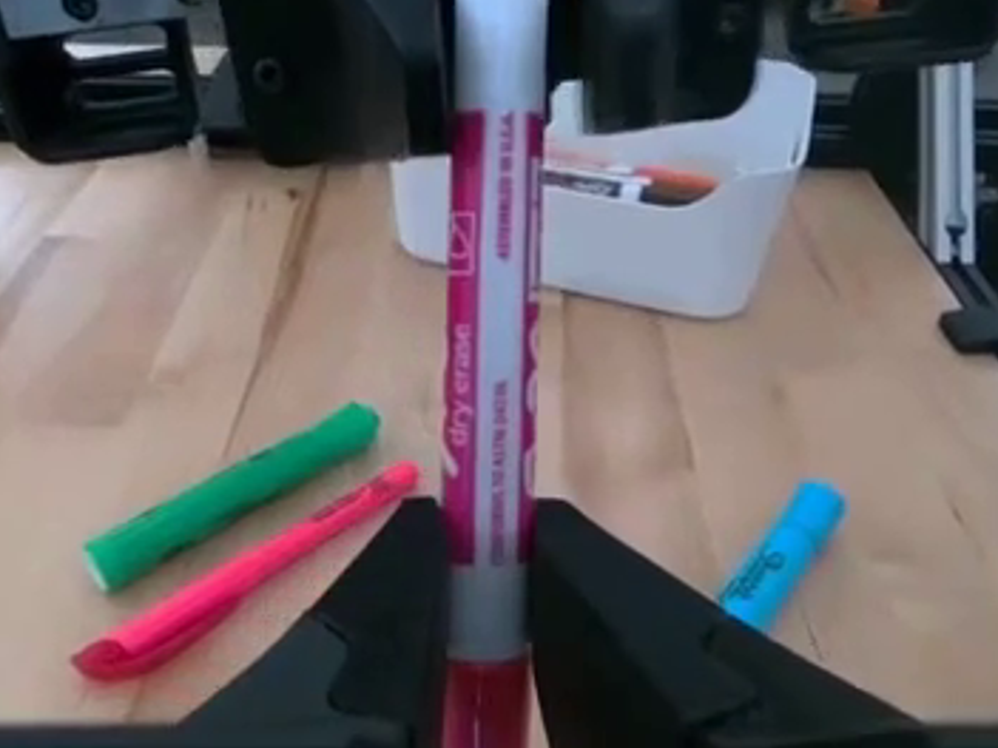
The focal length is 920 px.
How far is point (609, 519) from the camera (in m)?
0.338
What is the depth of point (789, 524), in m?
0.314
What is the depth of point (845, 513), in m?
0.340
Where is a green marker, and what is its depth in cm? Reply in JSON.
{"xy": [203, 510], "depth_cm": 32.3}
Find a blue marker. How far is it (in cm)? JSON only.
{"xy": [757, 592], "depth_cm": 29.1}
